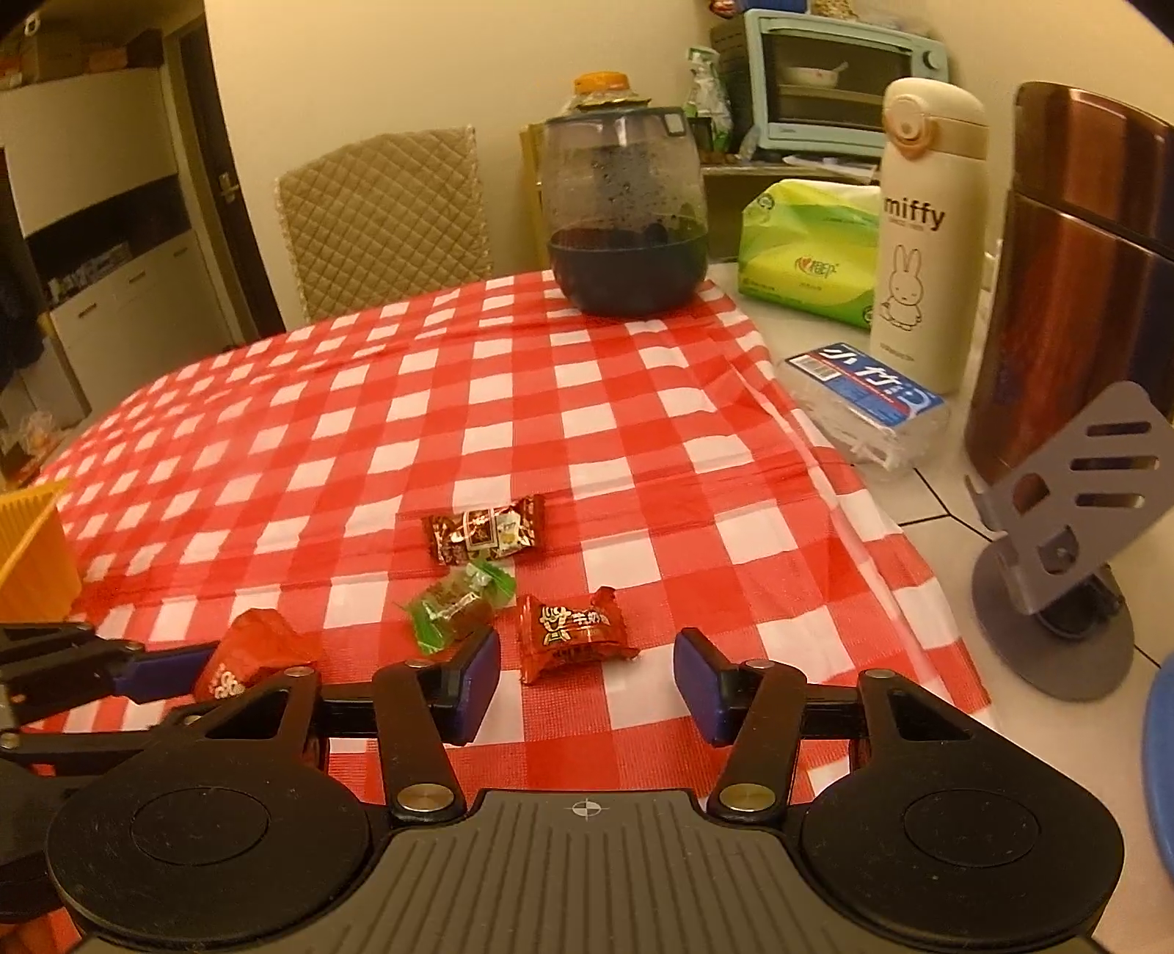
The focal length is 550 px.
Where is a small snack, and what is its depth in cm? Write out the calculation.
Position in the image: (556, 637)
Endpoints: (520, 642), (621, 616)
Span in pixels = √((621 - 520)² + (642 - 616)²) = 104 px
Real span ≈ 3.5 cm
Depth = focal length × real span / span in pixels = 550 × 3.5 / 104 = 18.5 cm
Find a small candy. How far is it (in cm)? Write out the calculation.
Position in the image: (454, 607)
Endpoints: (413, 629), (508, 574)
Span in pixels = √((508 - 413)² + (629 - 574)²) = 110 px
Real span ≈ 4.0 cm
Depth = focal length × real span / span in pixels = 550 × 4.0 / 110 = 20.0 cm
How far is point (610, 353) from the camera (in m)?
0.350
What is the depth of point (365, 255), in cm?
96.4
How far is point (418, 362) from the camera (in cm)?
37.8
